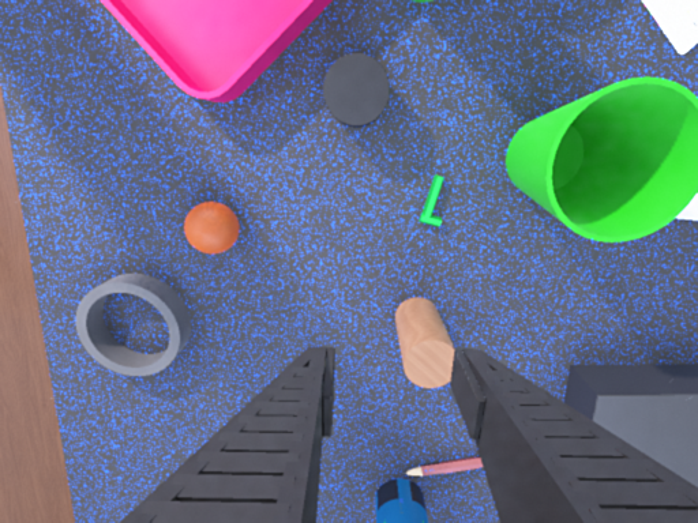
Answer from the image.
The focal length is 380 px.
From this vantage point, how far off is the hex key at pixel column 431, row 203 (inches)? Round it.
13 inches
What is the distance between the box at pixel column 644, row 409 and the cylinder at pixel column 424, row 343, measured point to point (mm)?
214 millimeters
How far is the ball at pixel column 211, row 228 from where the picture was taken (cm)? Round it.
30 centimeters
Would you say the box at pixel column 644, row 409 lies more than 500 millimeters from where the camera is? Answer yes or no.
No
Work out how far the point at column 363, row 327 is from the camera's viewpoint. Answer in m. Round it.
0.36 meters
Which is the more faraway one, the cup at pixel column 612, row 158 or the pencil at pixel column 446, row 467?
The pencil
